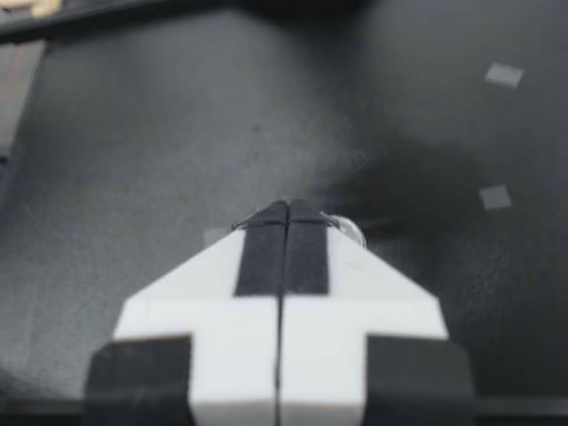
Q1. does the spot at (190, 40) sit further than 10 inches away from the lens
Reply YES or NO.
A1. YES.

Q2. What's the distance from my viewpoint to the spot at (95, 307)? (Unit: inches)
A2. 16.9 inches.

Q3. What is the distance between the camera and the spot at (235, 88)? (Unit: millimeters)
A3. 544 millimeters.

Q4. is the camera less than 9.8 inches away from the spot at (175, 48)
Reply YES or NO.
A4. NO.

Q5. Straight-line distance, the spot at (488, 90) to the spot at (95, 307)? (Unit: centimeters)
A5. 36.6 centimeters.

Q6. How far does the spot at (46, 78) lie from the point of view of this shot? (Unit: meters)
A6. 0.615 meters.

